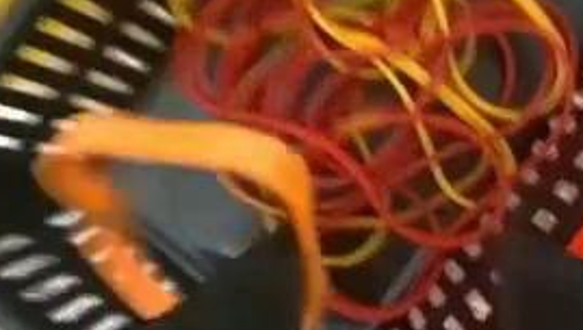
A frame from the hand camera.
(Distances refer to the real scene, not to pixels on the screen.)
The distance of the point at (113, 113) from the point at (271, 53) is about 4.2 centimetres.
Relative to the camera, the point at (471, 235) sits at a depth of 15.7 centimetres.
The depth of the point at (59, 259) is 16.0 centimetres.
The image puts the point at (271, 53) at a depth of 17.4 centimetres.
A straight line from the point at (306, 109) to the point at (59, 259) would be 6.5 centimetres long.
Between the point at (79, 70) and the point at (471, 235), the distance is 9.5 centimetres.
